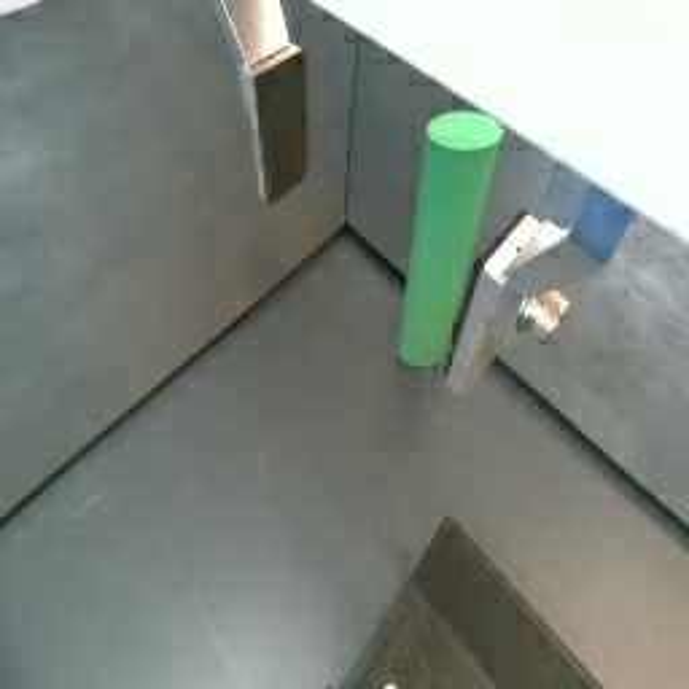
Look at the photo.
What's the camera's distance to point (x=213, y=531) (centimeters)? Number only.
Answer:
28.1
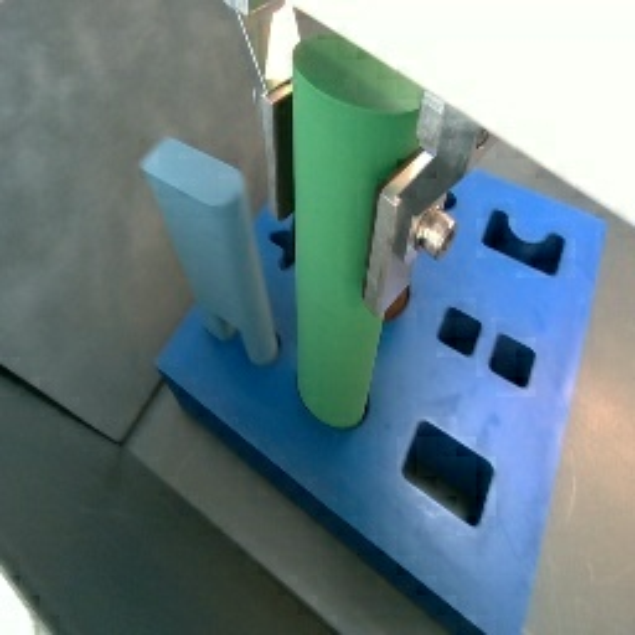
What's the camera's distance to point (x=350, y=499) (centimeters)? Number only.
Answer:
20.5
